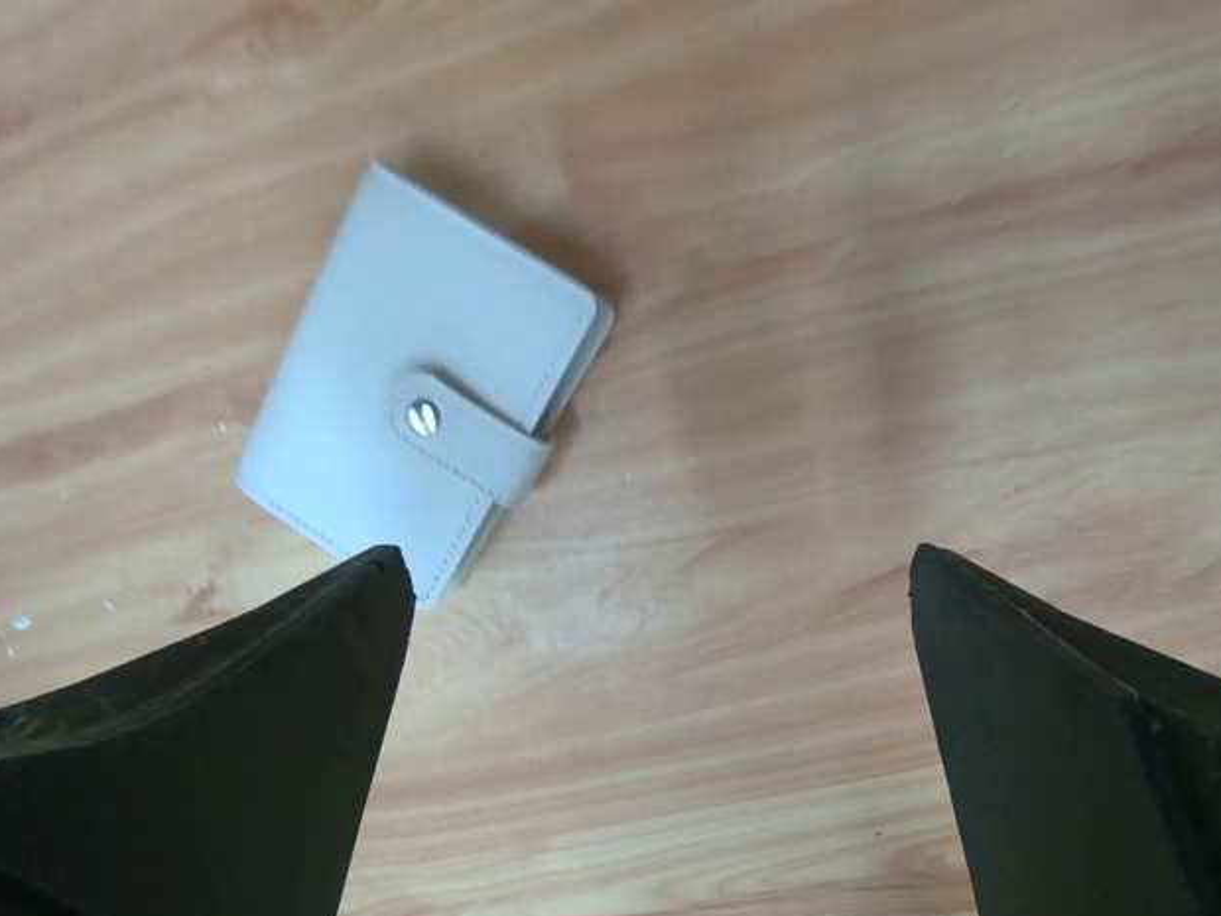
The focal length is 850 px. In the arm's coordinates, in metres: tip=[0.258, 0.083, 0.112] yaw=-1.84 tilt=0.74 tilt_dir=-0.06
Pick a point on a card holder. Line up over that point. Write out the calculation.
Card holder: pixel (426, 373)
Spot straight below the gripper: (705, 478)
Error right in the image ≈ -0.072 m
Error up in the image ≈ 0.031 m
Image right, in the arm's axes = (cos(yaw), sin(yaw)) = (cos(-1.84), sin(-1.84)) = (-0.266, -0.964)
Image up, in the arm's axes = (-sin(yaw), cos(yaw)) = (0.964, -0.266)
Move = error right × image right + error up × image up = -0.072 × (-0.266, -0.964) + 0.031 × (0.964, -0.266) = (0.049, 0.061) m
Target = tip + move = (0.258, 0.083) + (0.049, 0.061) = (0.307, 0.144) m
Length of the move = √(0.049² + 0.061²) = 0.078 m
Lined up before moving (within 0.02 m)? 0.078 ≥ 0.02, so no
